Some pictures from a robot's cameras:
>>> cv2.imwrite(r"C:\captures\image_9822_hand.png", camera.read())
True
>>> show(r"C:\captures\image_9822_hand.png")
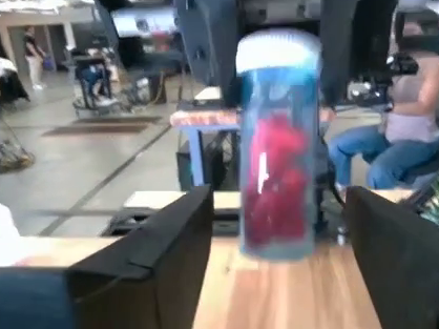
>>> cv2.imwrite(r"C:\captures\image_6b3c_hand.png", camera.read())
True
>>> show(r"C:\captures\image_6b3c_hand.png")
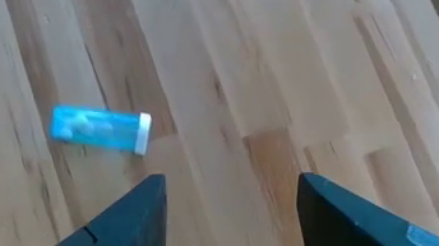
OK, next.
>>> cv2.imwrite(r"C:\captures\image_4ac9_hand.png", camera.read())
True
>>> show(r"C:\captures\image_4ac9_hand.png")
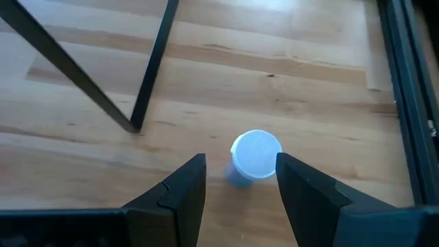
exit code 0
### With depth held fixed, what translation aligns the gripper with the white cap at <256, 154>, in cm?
0.6 to the right, 0.1 up

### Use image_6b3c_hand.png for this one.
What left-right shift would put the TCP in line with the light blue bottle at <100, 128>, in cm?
7.6 to the left

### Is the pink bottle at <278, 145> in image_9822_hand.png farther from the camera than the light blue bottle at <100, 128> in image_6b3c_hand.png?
no

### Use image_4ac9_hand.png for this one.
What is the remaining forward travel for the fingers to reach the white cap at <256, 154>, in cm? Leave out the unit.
0.6

